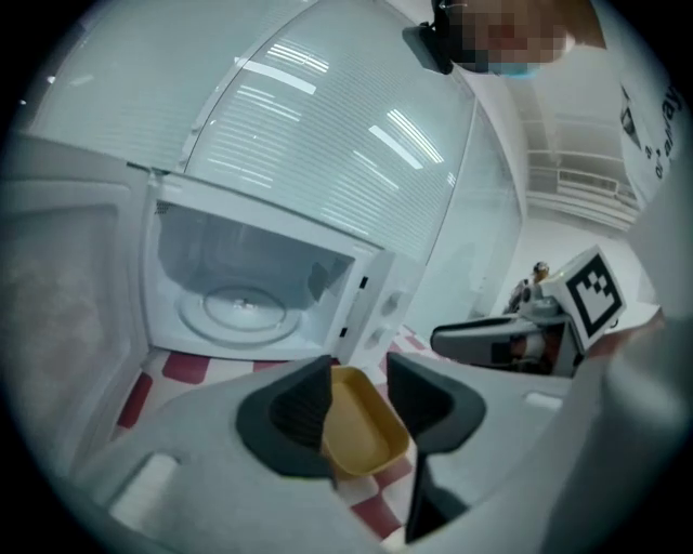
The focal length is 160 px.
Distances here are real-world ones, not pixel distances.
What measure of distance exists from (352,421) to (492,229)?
6.566 feet

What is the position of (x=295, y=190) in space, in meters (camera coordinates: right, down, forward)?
(-0.180, -0.278, 0.485)

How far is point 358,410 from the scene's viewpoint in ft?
0.739

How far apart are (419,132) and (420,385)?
0.976 meters

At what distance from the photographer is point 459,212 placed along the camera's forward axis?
3.137 feet

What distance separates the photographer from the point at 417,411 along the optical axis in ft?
0.232

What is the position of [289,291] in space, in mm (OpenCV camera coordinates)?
(-181, 48, 469)

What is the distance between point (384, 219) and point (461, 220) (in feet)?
2.379

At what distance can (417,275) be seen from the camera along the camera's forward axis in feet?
0.987

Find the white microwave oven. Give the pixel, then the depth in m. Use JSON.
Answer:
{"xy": [368, 303], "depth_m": 0.276}

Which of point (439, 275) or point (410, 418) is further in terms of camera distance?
point (439, 275)

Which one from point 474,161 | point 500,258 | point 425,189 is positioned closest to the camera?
point 425,189

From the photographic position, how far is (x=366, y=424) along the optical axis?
0.203 m

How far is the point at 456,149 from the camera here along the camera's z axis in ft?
2.472

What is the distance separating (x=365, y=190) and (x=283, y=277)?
44.8cm

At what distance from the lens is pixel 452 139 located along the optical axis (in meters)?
0.712

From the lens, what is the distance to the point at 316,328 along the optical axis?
327 mm

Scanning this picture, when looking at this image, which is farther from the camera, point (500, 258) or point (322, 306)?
point (500, 258)
